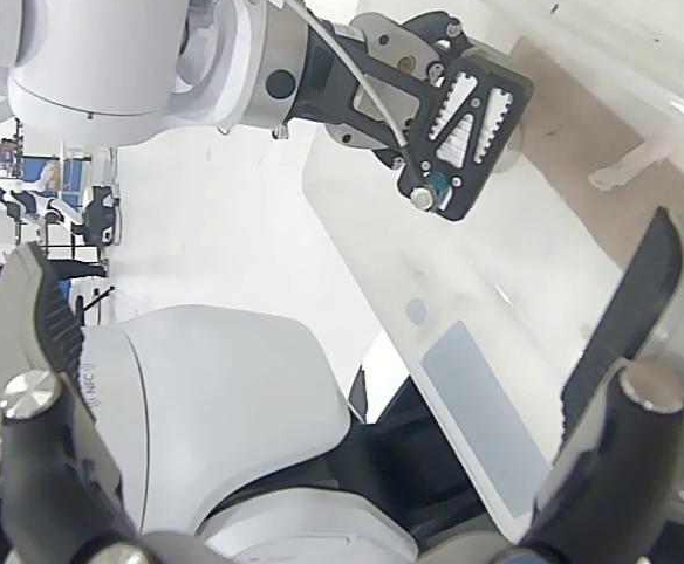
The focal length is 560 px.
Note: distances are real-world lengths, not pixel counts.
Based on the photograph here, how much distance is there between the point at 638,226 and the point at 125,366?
0.38m

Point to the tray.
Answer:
(438, 368)

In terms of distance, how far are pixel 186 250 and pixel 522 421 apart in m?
2.53

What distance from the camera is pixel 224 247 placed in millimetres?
2373

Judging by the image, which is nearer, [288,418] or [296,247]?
[288,418]

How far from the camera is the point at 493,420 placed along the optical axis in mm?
377

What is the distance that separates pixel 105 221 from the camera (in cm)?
350.8

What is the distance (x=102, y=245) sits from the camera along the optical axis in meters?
3.63

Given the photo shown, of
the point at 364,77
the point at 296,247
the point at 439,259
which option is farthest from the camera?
the point at 296,247

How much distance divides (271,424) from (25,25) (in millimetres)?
373

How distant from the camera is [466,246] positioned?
1.376 ft

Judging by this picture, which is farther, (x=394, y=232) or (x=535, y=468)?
(x=394, y=232)

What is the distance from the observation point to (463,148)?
0.24 metres

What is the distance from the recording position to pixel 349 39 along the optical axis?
0.28 m

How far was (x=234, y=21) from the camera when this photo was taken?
0.819 ft

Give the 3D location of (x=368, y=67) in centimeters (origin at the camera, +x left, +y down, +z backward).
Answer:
(-1.6, -10.2, -25.4)

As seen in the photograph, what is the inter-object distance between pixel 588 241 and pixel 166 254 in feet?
9.35

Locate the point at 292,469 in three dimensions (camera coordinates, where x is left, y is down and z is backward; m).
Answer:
(0.039, 0.164, -0.522)
